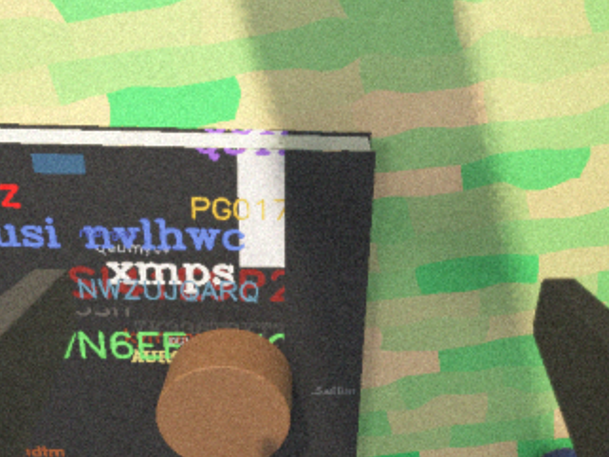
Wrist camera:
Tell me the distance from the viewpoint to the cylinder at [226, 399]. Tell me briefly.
The cylinder at [226, 399] is at a depth of 0.272 meters.
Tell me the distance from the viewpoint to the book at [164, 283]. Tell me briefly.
The book at [164, 283] is at a depth of 0.278 meters.
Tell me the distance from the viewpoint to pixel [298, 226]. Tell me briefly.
Pixel [298, 226] is at a depth of 0.264 meters.
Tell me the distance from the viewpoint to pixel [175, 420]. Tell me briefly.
Pixel [175, 420] is at a depth of 0.278 meters.
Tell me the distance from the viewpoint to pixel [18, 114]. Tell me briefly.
Pixel [18, 114] is at a depth of 0.270 meters.
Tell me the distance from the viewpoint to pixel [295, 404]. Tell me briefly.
Pixel [295, 404] is at a depth of 0.308 meters.
